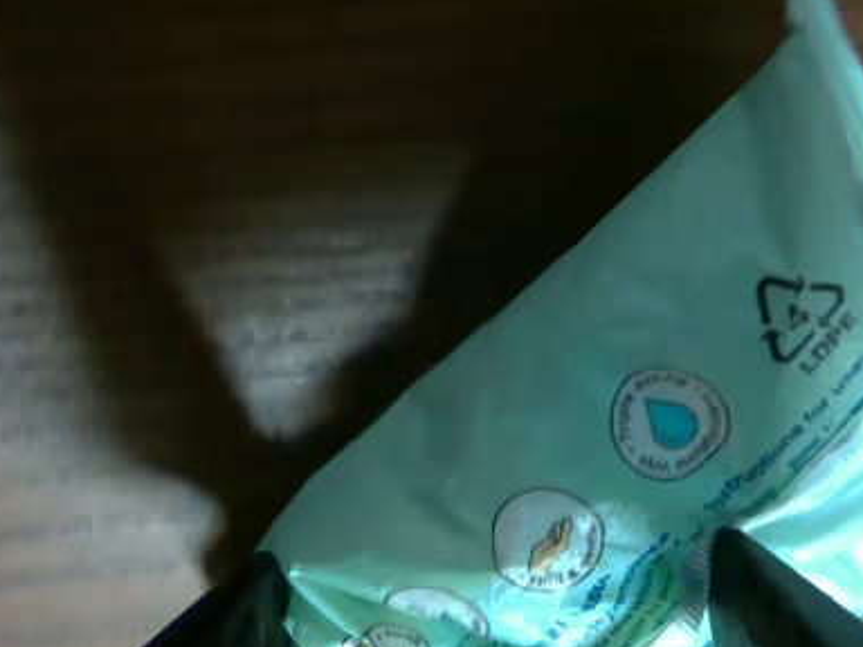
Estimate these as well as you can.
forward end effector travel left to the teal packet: 11 millimetres.
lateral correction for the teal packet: Right 31 millimetres.
